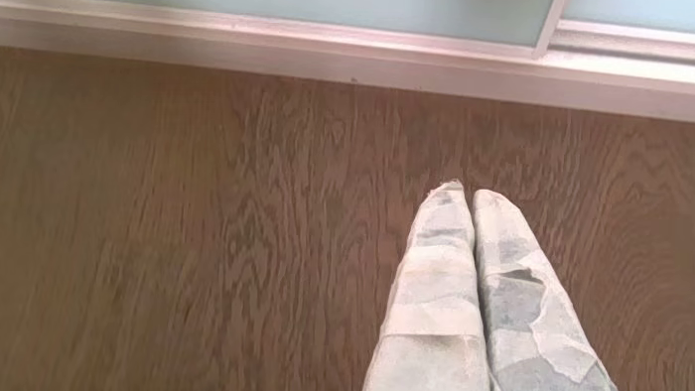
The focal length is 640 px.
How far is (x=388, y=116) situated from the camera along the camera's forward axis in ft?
2.48

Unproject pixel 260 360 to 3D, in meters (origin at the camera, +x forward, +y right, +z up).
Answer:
(0.665, -0.089, -0.172)

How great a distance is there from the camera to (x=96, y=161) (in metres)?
0.76

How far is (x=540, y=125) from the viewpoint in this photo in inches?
29.25

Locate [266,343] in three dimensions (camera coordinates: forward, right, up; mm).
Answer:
(671, -83, -156)

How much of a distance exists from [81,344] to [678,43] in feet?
2.27

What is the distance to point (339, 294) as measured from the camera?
68.6 cm

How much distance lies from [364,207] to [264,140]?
0.14 m

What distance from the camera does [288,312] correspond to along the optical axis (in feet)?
2.24

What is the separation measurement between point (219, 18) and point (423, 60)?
0.23 meters

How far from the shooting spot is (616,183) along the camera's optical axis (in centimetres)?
71.5

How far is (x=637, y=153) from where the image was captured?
72.6 cm

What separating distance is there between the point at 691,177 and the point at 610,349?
0.757 ft

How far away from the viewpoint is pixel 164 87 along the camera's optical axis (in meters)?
0.79

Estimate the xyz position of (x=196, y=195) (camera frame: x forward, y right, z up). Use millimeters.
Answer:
(734, -166, -1)

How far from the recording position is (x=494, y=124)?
747 mm

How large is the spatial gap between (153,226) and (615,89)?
0.54 meters

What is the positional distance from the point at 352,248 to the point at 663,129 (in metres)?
0.40
